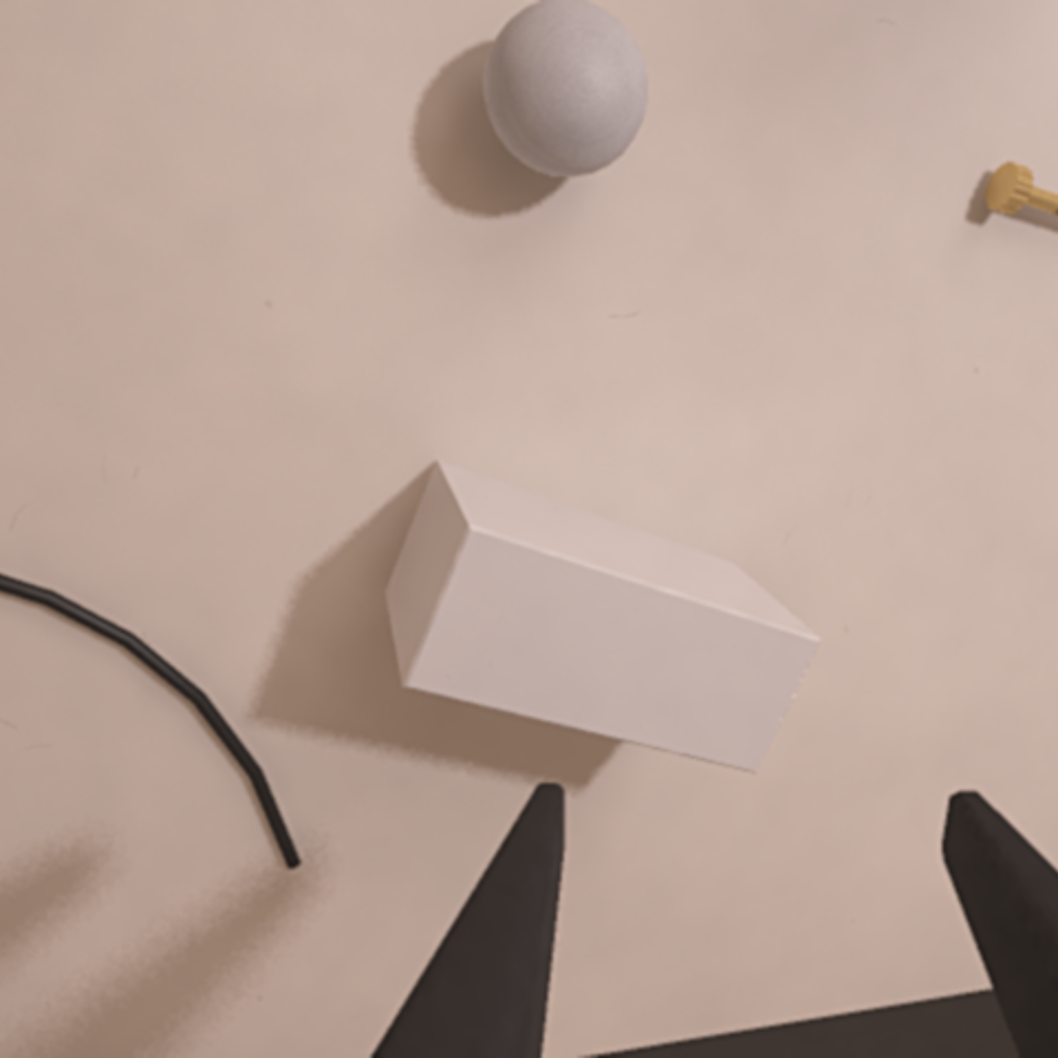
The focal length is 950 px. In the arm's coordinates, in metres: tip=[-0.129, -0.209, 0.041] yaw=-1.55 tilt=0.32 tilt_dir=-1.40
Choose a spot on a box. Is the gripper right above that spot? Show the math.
Box: pixel (589, 624)
Going straight down, the gripper lands at: (601, 605)
Gap right in the picture ≈ -0.003 m
Gap up in the picture ≈ -0.005 m
Picture right, in the arm's axes = (cos(yaw), sin(yaw)) = (cos(-1.55), sin(-1.55)) = (0.021, -1.000)
Picture up, in the arm's axes = (-sin(yaw), cos(yaw)) = (1.000, 0.021)
Move = gap right × picture right + gap up × picture up = -0.003 × (0.021, -1.000) + (-0.005) × (1.000, 0.021) = (-0.005, 0.003) m
Goal = tip + move = (-0.129, -0.209) + (-0.005, 0.003) = (-0.134, -0.206) m
Distance to move = √((-0.005)² + 0.003²) = 0.006 m
Lined up (within 0.02 m)? 0.006 < 0.02, so yes
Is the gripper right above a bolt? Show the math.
Bolt: pixel (1019, 190)
Going straight down, the gripper lands at: (601, 605)
Gap right in the picture ≈ 0.143 m
Gap up in the picture ≈ 0.099 m
Picture right, in the arm's axes = (cos(yaw), sin(yaw)) = (cos(-1.55), sin(-1.55)) = (0.021, -1.000)
Picture up, in the arm's axes = (-sin(yaw), cos(yaw)) = (1.000, 0.021)
Move = gap right × picture right + gap up × picture up = 0.143 × (0.021, -1.000) + 0.099 × (1.000, 0.021) = (0.102, -0.141) m
Goal = tip + move = (-0.129, -0.209) + (0.102, -0.141) = (-0.027, -0.350) m
Distance to move = √(0.102² + (-0.141)²) = 0.174 m
Lined up (within 0.02 m)? 0.174 ≥ 0.02, so no
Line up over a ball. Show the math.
Ball: pixel (565, 87)
Going straight down, the gripper lands at: (601, 605)
Gap right in the picture ≈ -0.003 m
Gap up in the picture ≈ 0.117 m
Picture right, in the arm's axes = (cos(yaw), sin(yaw)) = (cos(-1.55), sin(-1.55)) = (0.021, -1.000)
Picture up, in the arm's axes = (-sin(yaw), cos(yaw)) = (1.000, 0.021)
Move = gap right × picture right + gap up × picture up = -0.003 × (0.021, -1.000) + 0.117 × (1.000, 0.021) = (0.117, 0.005) m
Goal = tip + move = (-0.129, -0.209) + (0.117, 0.005) = (-0.012, -0.204) m
Distance to move = √(0.117² + 0.005²) = 0.117 m
Lined up before the move (within 0.02 m)? 0.117 ≥ 0.02, so no
